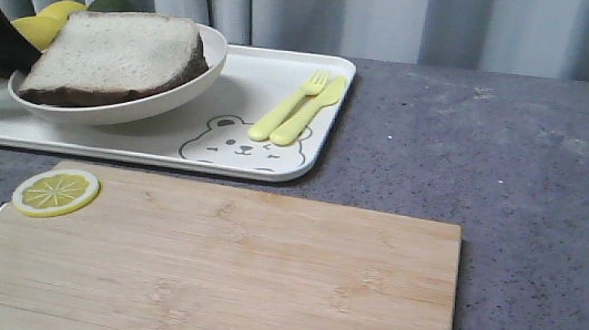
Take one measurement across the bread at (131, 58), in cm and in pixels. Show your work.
Actual span ≈ 14.8 cm
Edge pixels: (40, 58), (204, 58)
Apparent span = 204 − 40 = 164 px
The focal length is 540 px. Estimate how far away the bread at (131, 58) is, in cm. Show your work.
Distance from the camera = focal length × actual span / apparent span = 540 × 14.8 / 164 = 48.7 cm
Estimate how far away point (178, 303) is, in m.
0.33
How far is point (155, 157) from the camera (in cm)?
46.6
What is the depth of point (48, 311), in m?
0.32
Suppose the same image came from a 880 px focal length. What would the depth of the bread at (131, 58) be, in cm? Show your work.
Distance from the camera = focal length × actual span / apparent span = 880 × 14.8 / 164 = 79.4 cm
